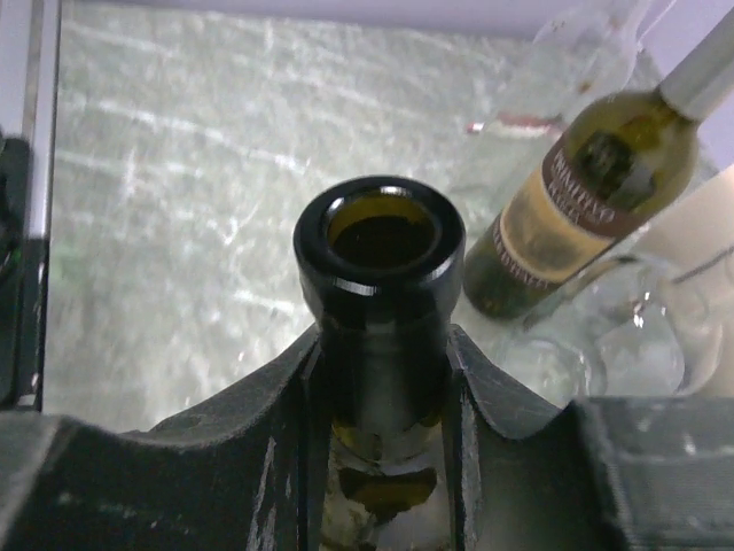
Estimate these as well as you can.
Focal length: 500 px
The camera's distance to the surface at (107, 305) comes out to 35 centimeters.
Measured from the camera, the surface at (96, 31) is 46 centimeters away.
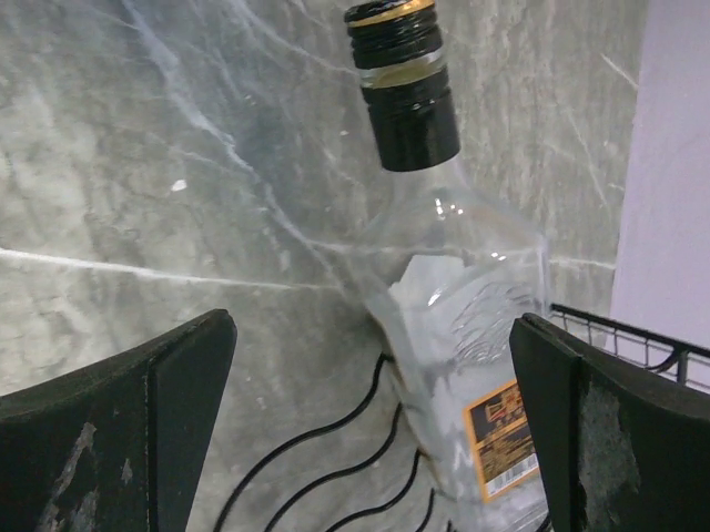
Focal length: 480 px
The camera's distance to the surface at (435, 100) comes out to 15 centimeters.
Measured from the camera, the surface at (88, 130) is 16 centimeters away.
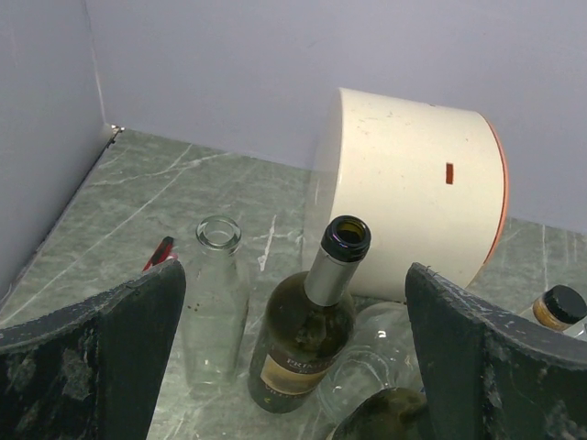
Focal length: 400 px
The camera's distance to the surface at (378, 348) comes out to 42 centimeters.
Measured from the camera, the surface at (2, 52) is 42 centimeters away.
